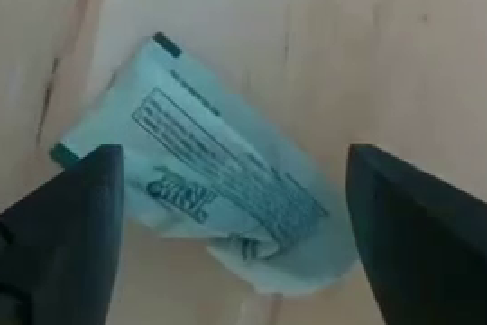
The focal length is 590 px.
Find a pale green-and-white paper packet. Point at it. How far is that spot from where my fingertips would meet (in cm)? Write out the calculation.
Where the fingertips would meet: at (250, 177), depth ≈ 10.9 cm
Pale green-and-white paper packet: at (226, 186), depth ≈ 11.6 cm
Forward = object depth - fingertip depth = 11.6 - 10.9 = 0.7 cm
Right of the fingertips ≈ -0.4 cm
Down from the fingertips ≈ 0.3 cm
Total distance = √(forward² + right² + down²) = √(0.7² + (-0.4)² + 0.3²) = 0.9 cm
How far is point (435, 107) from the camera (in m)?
0.121
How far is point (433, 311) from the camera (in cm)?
7.9
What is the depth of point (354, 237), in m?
0.105
